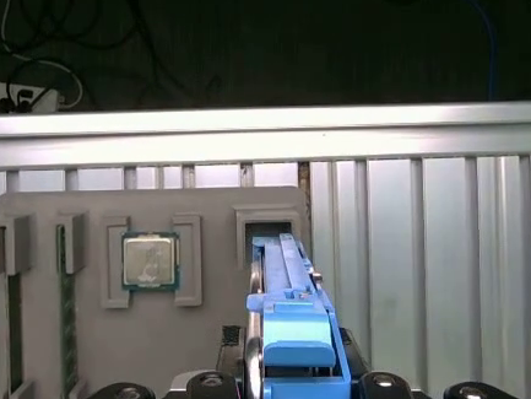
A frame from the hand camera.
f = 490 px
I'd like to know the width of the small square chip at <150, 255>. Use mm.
About 34 millimetres across.
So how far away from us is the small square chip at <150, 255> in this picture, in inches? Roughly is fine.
It's 12 inches away.
